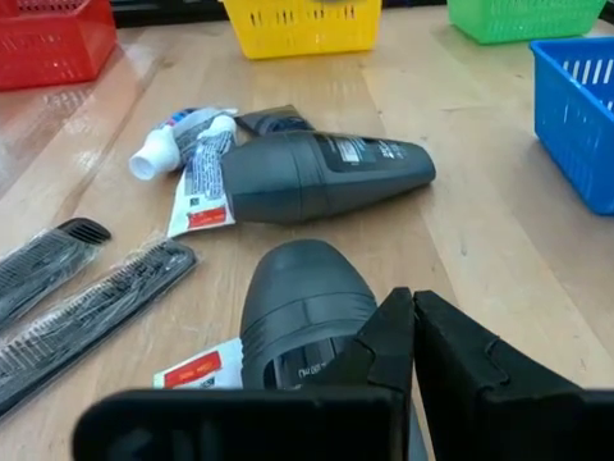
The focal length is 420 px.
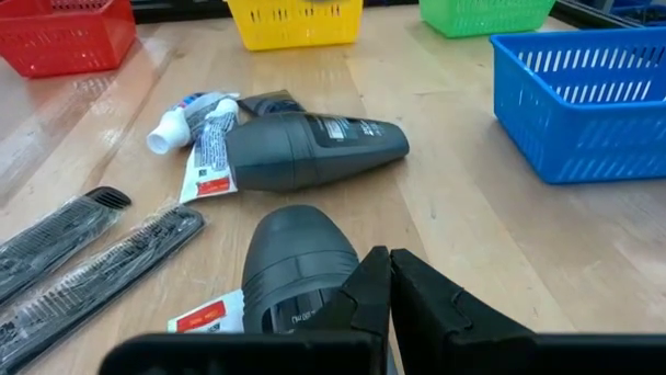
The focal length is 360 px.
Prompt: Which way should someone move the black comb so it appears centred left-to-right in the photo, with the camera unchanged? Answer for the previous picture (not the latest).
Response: right

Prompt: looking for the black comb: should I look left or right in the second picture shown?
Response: left

